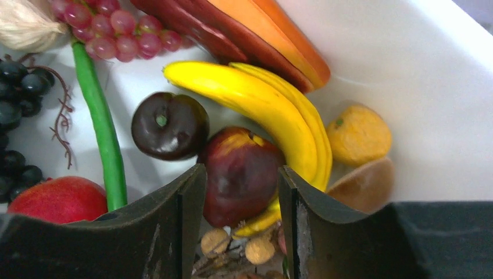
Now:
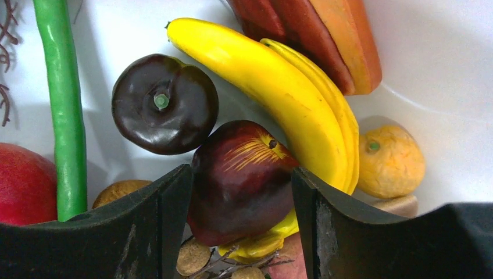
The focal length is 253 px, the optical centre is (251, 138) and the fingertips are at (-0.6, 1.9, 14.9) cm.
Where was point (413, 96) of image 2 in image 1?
[361, 79]
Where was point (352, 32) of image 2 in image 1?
[289, 44]
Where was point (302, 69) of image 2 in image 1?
[260, 78]
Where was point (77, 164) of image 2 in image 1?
[118, 182]
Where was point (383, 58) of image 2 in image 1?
[326, 57]
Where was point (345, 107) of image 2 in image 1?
[301, 98]
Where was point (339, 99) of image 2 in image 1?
[295, 93]
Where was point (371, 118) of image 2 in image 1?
[341, 103]
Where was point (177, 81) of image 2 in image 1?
[170, 104]
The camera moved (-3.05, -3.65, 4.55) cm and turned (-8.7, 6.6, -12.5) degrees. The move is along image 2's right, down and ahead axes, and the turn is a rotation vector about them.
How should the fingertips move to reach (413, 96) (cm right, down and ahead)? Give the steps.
In image 1: (361, 79)
Lens distortion: small
Corrected for the turn = (361, 79) rotated by (8.7, -6.6, 12.5) degrees = (346, 63)
Disparity in x = 346 - 413 = -67 px
Pixels from centre = 346 - 251 = 95 px
Depth = (focal length * move right - pixels from centre * move ahead) / disparity = (253 * (-3.05) - 95 * 4.55) / (-67) = (-771.65 - 432.25) / (-67) = -1203.9 / (-67) = 18.0 cm
Right of the camera = (x - centre x) * depth / focal length = (413 - 251) * 18.0 / 253 = 11.5 cm
Down from the camera = (y - centre y) * depth / focal length = (96 - 138) * 18.0 / 253 = -3.0 cm
Offset = (right, down, depth) - fingertips = (11.5, -3.0, 18.0) - (-0.6, 1.9, 14.9) = (12.1, -4.9, 3.1) cm
Between the fingers? no
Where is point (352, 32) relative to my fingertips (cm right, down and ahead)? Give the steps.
In image 1: (289, 44)
Lens distortion: small
Corrected for the turn = (289, 44) rotated by (8.7, -6.6, 12.5) degrees = (286, 8)
Disparity in x = 286 - 352 = -66 px
Pixels from centre = 286 - 251 = 35 px
Depth = (focal length * move right - pixels from centre * move ahead) / disparity = (253 * (-3.05) - 35 * 4.55) / (-66) = (-771.65 - 159.25) / (-66) = -930.9 / (-66) = 14.1 cm
Right of the camera = (x - centre x) * depth / focal length = (352 - 251) * 14.1 / 253 = 5.6 cm
Down from the camera = (y - centre y) * depth / focal length = (32 - 138) * 14.1 / 253 = -5.9 cm
Offset = (right, down, depth) - fingertips = (5.6, -5.9, 14.1) - (-0.6, 1.9, 14.9) = (6.2, -7.8, -0.8) cm
Between the fingers? no
